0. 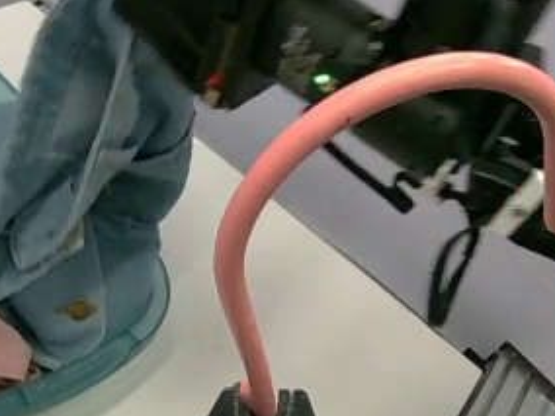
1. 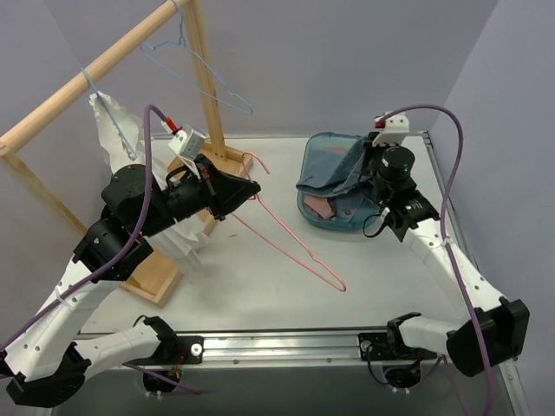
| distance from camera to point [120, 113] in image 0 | 49.6 cm |
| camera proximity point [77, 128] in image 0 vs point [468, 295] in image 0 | point [77, 128] in image 0 |
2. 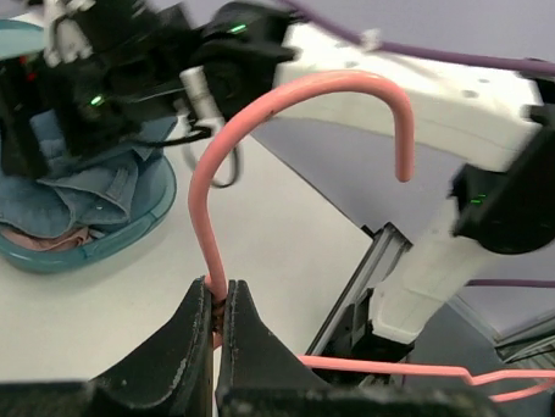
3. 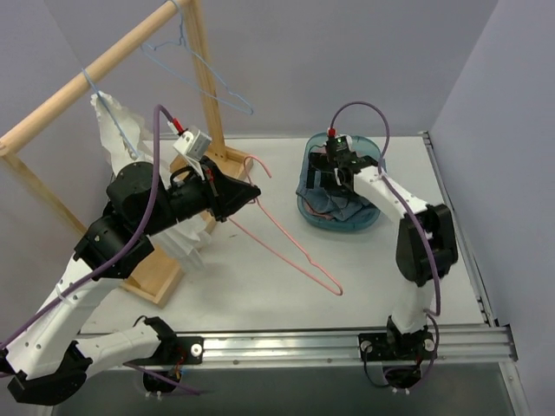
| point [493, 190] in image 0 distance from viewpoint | 35.7 cm |
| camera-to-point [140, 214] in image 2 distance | 57.7 cm |
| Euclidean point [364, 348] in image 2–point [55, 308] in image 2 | 37.3 cm |
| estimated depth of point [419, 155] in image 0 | 37.3 cm |
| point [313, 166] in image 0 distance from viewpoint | 92.6 cm |
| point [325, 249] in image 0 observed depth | 89.0 cm |
